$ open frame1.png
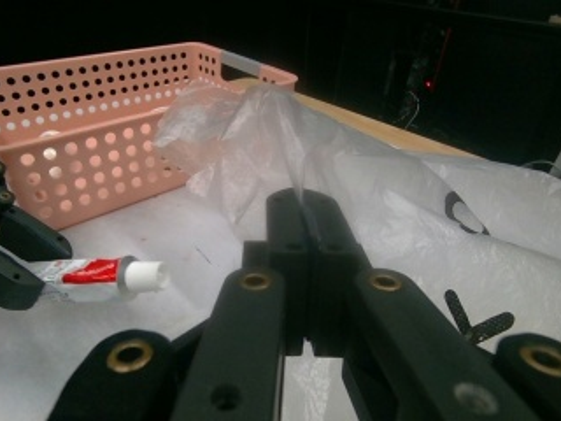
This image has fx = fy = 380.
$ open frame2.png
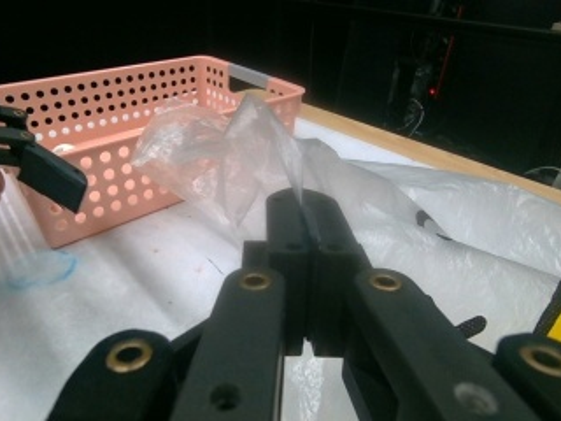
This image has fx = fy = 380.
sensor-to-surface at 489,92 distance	163.2 centimeters.
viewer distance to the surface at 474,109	171.2 centimeters.
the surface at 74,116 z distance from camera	45.5 centimeters.
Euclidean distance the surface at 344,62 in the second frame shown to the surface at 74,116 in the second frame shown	123.5 centimeters.
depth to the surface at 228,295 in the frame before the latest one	6.6 centimeters.
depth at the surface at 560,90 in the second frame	139.4 centimeters.
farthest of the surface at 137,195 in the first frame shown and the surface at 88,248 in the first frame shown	The surface at 137,195 in the first frame shown.
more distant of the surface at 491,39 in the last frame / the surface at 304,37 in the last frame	The surface at 304,37 in the last frame.
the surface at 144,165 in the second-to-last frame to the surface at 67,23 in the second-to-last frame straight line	77.7 centimeters.
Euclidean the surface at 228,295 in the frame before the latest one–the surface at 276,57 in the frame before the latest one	145.6 centimeters.
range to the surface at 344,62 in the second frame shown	148.6 centimeters.
